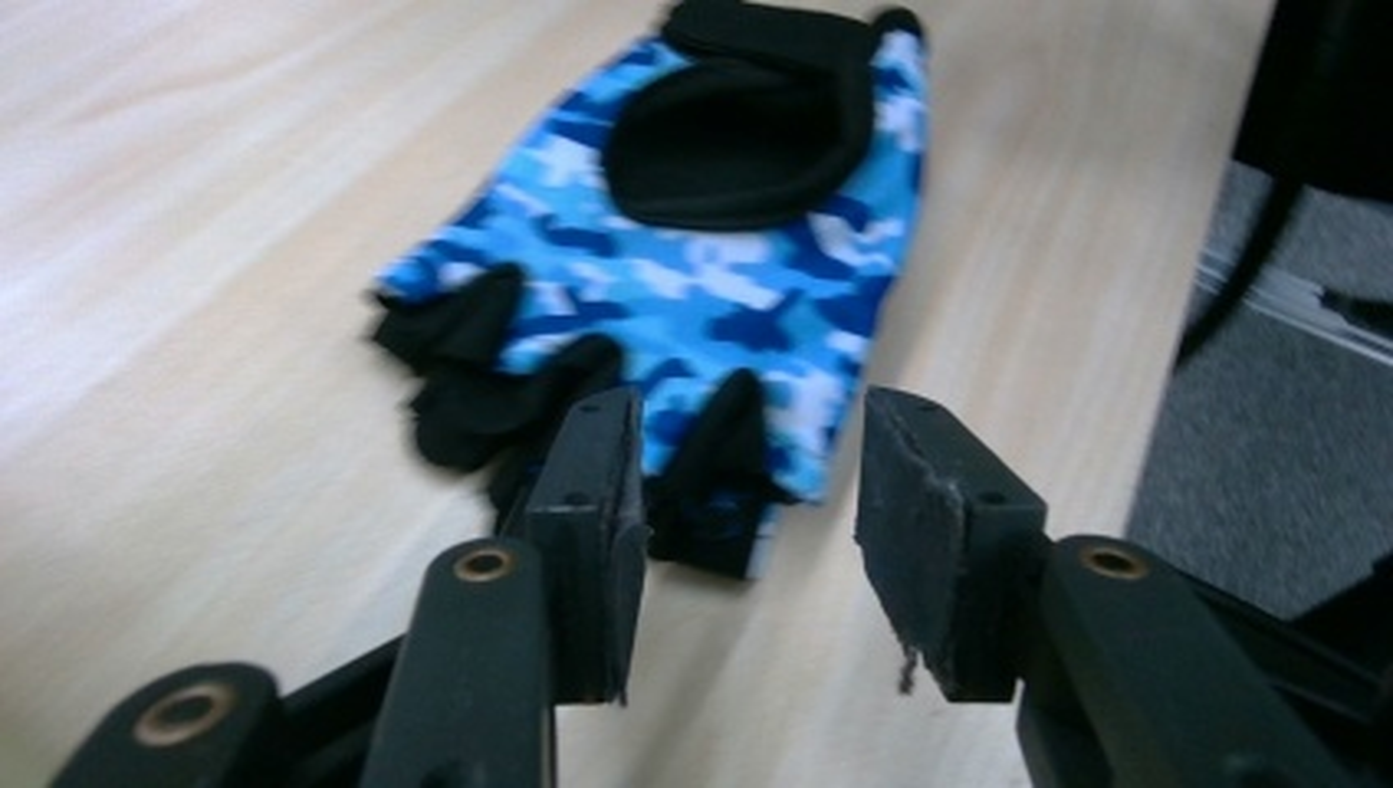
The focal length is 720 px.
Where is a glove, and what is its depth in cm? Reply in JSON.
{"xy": [724, 280], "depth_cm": 14.0}
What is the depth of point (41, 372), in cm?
14.3
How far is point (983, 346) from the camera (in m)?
0.17
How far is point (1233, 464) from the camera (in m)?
1.01
